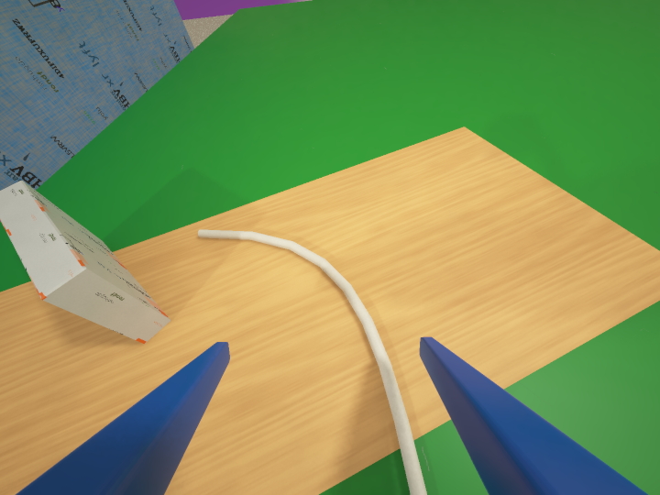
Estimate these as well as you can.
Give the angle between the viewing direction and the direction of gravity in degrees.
37 degrees

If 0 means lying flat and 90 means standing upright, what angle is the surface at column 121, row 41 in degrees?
90 degrees

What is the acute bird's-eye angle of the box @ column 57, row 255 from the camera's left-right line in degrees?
39 degrees

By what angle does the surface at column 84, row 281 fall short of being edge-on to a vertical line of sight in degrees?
0 degrees

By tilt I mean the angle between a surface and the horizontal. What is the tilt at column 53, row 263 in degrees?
0 degrees

